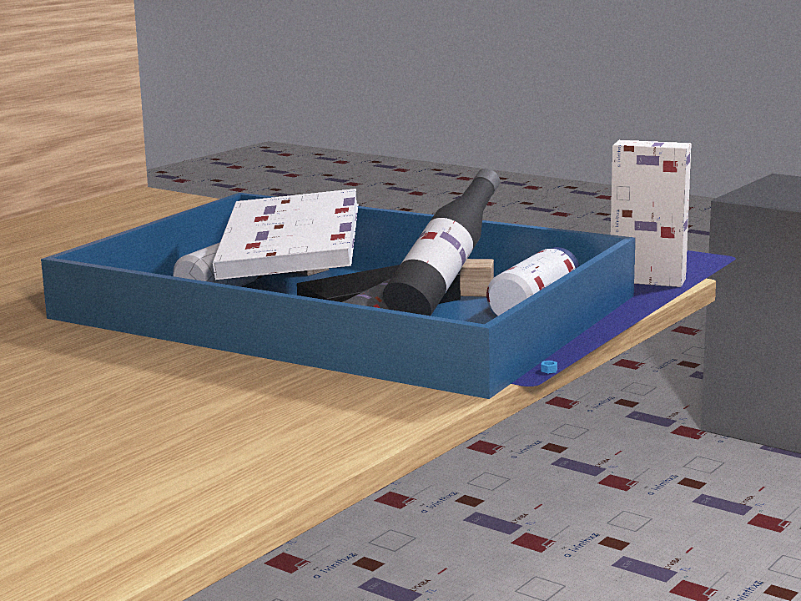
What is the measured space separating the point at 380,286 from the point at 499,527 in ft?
5.674

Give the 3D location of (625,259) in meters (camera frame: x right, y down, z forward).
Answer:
(0.273, -0.050, 1.703)

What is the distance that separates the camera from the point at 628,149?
1751 millimetres

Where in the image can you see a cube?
[476,277]

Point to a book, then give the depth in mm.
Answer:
[288,234], 1726 mm

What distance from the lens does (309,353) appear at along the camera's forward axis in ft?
4.974

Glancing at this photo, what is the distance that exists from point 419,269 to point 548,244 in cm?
27.7

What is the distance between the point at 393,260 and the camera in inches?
74.82

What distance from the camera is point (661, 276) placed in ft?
5.848

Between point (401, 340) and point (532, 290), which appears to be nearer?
point (401, 340)

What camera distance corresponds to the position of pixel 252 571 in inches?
120.21

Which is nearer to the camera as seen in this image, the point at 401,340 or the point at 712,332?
the point at 401,340

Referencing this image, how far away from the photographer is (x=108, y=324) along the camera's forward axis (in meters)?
1.657

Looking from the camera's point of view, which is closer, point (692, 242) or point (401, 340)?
point (401, 340)

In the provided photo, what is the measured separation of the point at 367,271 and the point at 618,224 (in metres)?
0.326

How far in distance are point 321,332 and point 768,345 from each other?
7.591 ft

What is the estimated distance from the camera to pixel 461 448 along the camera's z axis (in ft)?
12.066

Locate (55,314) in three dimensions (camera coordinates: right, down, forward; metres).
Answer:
(-0.417, 0.017, 1.697)

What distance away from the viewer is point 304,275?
6.081ft
